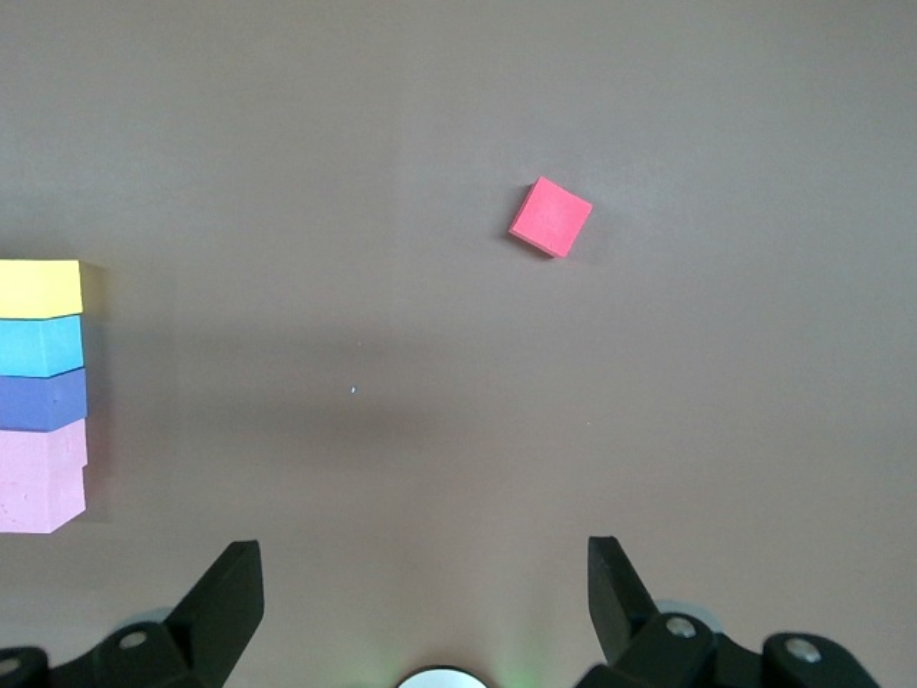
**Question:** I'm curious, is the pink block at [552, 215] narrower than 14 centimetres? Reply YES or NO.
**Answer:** YES.

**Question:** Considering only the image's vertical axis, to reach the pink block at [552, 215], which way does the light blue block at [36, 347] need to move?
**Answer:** Up.

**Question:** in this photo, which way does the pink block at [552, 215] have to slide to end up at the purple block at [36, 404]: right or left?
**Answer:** Left.

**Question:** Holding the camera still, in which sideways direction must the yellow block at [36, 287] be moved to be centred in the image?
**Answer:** Right.

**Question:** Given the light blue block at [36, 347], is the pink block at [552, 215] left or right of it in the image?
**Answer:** Right.

